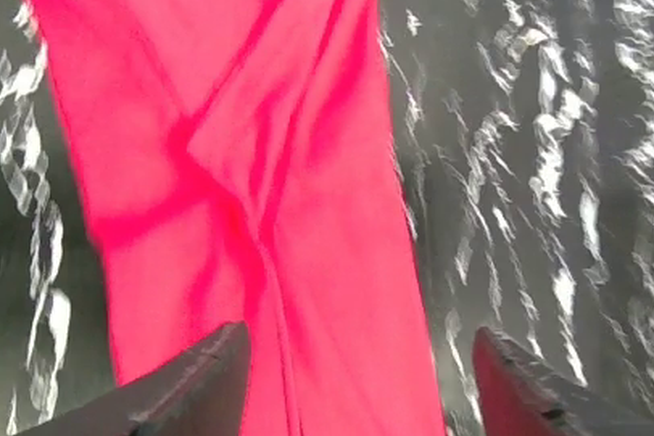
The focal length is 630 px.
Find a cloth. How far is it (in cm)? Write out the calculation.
Pixel: (208, 21)
Edges: (104, 276), (406, 232)
Apparent size = √((406 - 104)² + (276 - 232)²) = 305 px
Physical size ≈ 19.8 cm
Distance = focal length · physical size / apparent size = 630 · 19.8 / 305 = 40.9 cm
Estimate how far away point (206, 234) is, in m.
0.385
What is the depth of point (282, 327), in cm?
39.6
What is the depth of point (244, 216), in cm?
38.9
